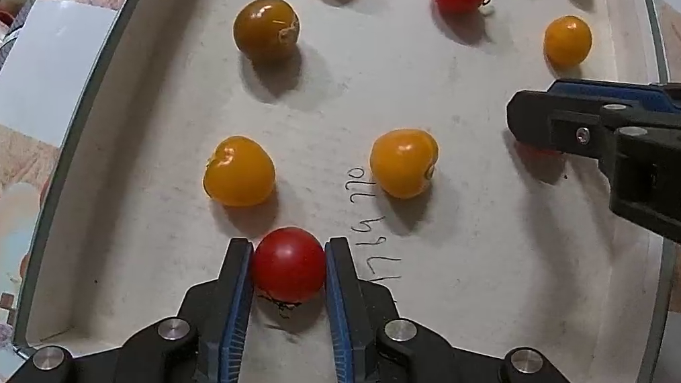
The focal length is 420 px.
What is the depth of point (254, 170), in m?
0.121
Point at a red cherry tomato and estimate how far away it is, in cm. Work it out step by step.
Pixel: (288, 264)
Edges: (270, 231), (306, 302)
Size in pixels = √((306 − 270)² + (302 − 231)²) = 80 px
Real size ≈ 2.3 cm
Distance = focal length × real size / size in pixels = 420 × 2.3 / 80 = 12.1 cm
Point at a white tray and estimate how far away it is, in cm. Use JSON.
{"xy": [622, 60], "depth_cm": 15.2}
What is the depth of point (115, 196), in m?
0.134
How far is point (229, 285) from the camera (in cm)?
9.5
